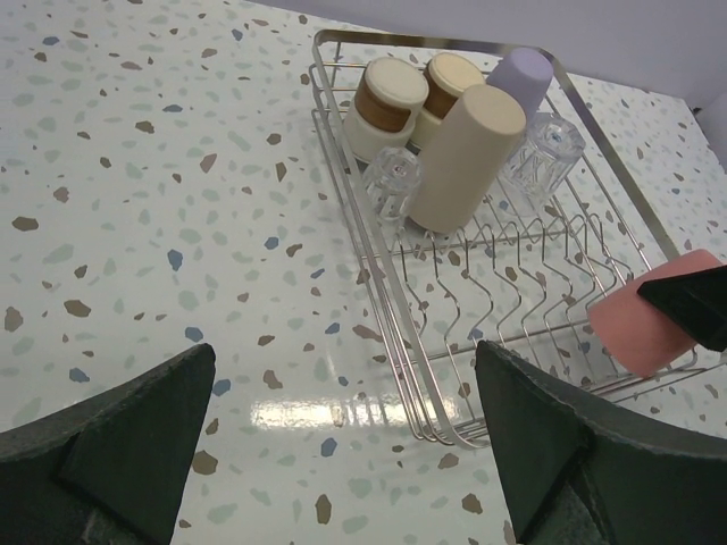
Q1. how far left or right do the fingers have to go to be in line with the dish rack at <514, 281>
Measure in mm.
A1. right: 172

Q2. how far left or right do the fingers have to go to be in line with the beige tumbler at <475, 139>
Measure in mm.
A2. right: 98

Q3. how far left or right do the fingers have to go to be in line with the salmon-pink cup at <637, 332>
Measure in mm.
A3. right: 235

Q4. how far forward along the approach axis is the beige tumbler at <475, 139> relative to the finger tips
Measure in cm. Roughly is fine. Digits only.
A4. 25

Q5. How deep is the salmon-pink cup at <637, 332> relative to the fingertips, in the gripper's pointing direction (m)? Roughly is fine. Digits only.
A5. 0.13

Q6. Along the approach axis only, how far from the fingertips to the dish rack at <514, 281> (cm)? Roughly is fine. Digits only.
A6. 25

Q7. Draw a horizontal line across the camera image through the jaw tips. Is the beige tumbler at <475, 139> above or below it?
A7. above

